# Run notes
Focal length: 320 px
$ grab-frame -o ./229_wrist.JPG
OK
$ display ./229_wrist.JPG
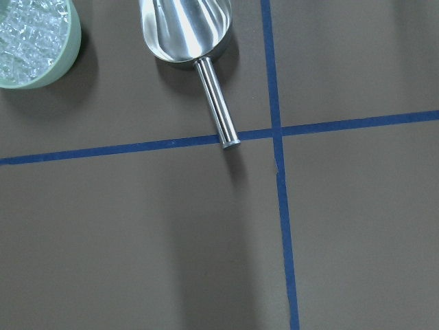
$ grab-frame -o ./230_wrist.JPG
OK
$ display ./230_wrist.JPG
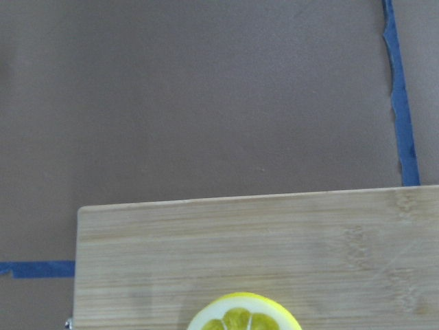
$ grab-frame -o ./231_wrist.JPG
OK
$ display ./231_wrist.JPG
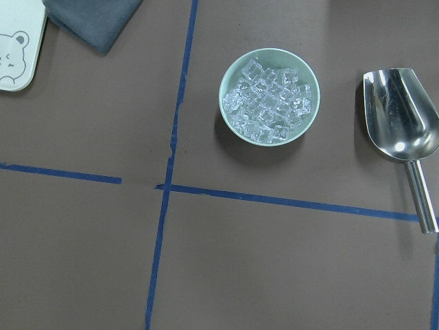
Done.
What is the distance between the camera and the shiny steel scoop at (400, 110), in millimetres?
Roughly 439 millimeters.

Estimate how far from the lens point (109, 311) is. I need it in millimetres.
Roughly 472 millimeters.

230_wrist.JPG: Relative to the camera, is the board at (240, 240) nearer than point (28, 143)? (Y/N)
Y.

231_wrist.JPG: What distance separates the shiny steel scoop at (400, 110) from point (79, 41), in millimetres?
Roughly 498 millimeters.

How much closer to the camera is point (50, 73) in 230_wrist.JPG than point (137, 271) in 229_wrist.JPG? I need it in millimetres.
144 millimeters.

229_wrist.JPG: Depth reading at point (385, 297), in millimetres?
Roughly 328 millimeters.

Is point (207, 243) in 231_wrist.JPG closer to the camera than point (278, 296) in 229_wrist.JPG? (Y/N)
N.

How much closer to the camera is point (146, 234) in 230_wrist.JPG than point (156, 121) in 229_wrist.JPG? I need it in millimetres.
188 millimeters.

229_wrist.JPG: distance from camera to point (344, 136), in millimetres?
Roughly 337 millimeters.

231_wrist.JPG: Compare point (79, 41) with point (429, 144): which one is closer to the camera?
Point (429, 144).

